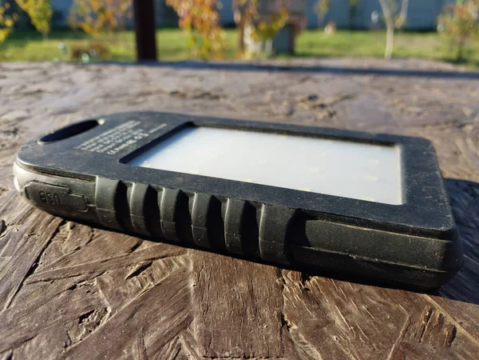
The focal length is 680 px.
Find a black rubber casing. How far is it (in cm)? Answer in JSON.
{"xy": [247, 208], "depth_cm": 17.8}
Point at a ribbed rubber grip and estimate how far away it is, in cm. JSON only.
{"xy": [196, 219], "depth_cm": 18.2}
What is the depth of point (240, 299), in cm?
17.6
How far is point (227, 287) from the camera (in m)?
0.180
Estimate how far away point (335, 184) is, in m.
0.197
